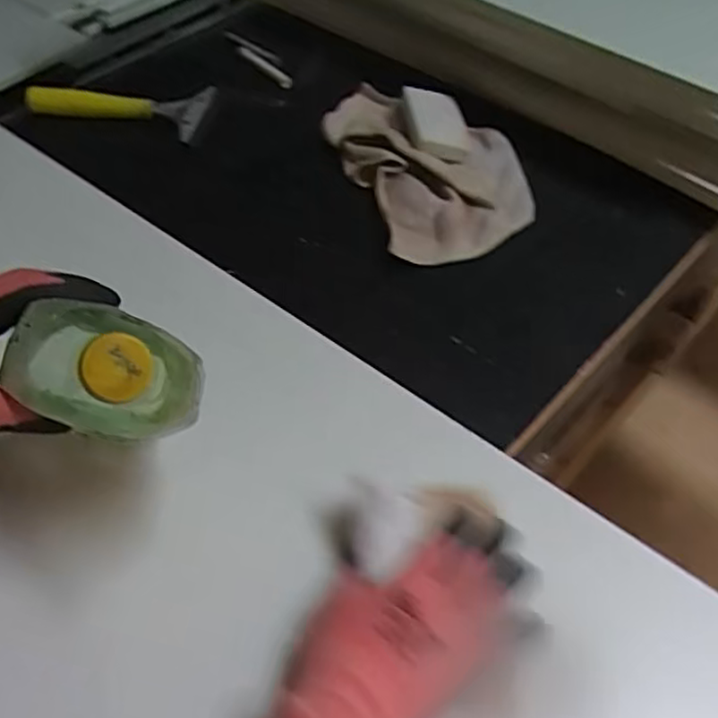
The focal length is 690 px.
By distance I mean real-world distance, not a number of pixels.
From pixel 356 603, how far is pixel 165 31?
1578 mm

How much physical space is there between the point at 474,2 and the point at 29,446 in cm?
62.8

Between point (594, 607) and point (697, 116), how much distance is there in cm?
48.0

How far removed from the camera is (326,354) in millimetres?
576

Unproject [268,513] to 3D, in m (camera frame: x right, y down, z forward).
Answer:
(-0.065, 0.110, 0.493)

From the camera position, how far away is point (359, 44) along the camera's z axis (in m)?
0.911

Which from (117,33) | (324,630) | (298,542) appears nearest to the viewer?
(324,630)

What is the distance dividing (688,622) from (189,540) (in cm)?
33.3

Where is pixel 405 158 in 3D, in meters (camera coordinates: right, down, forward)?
(0.048, -0.207, 0.718)

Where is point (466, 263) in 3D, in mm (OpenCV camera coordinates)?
(104, -91, 665)

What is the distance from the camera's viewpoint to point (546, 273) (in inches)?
26.58

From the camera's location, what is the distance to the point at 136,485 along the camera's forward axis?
51.0cm

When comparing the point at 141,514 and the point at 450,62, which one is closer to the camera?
the point at 141,514

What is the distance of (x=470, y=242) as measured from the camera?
665 millimetres

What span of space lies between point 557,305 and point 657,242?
12.3 cm

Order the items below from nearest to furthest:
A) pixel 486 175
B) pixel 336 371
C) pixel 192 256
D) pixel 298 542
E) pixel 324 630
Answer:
pixel 324 630 < pixel 298 542 < pixel 336 371 < pixel 192 256 < pixel 486 175

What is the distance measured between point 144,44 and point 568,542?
62.60 inches

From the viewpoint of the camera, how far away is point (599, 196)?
0.732 metres

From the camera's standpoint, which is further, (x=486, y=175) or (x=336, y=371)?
(x=486, y=175)

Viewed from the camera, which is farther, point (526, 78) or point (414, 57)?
point (414, 57)

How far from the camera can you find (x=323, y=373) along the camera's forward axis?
0.570m

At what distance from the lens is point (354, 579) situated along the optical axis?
16.28 inches

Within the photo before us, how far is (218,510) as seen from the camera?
19.83 inches
